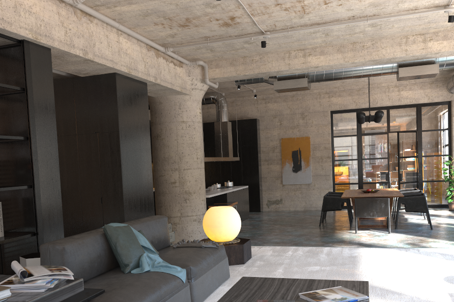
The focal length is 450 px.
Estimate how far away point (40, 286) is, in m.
2.466
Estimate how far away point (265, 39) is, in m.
7.066
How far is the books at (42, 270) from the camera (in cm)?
252.5
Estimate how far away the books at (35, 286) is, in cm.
245.7
